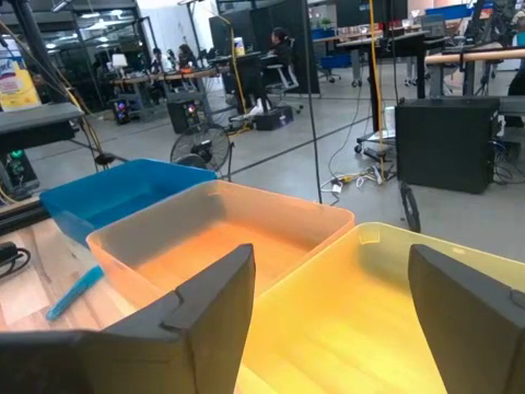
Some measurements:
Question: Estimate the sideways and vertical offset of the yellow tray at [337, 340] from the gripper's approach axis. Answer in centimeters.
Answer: right: 2; down: 16

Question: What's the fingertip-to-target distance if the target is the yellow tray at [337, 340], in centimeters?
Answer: 21

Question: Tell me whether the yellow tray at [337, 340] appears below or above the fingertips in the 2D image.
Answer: below

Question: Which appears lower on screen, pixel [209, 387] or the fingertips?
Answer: pixel [209, 387]

